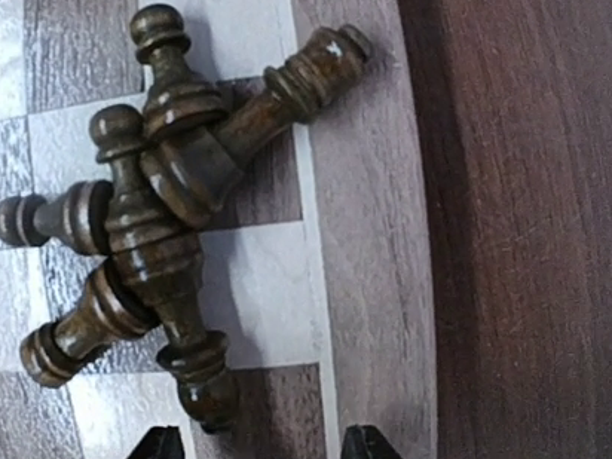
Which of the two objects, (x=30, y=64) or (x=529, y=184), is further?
(x=529, y=184)

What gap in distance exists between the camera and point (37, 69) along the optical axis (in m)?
0.099

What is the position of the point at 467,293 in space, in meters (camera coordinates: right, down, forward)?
(0.043, 0.017, 0.129)

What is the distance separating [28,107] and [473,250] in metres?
0.115

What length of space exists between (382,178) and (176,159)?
41mm

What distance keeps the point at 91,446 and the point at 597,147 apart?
0.505 ft

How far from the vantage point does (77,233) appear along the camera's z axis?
0.089 meters

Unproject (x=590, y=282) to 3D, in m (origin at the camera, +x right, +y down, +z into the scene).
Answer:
(0.081, 0.017, 0.128)

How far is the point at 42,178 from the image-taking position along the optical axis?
3.99 inches

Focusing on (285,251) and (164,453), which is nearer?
(164,453)

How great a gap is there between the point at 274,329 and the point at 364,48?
0.060m

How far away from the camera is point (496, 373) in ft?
0.430

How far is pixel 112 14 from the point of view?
0.098m

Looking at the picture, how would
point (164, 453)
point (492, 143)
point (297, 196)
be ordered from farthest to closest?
point (492, 143) → point (297, 196) → point (164, 453)

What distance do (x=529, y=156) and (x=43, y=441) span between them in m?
0.146

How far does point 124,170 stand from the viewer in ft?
0.292

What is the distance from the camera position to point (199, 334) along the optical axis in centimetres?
9.7

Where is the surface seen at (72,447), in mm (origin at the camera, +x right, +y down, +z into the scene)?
(-56, 56, 109)

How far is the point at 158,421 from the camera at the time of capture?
0.107m

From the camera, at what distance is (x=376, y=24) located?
0.322 ft

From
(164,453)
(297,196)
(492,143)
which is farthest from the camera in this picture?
(492,143)
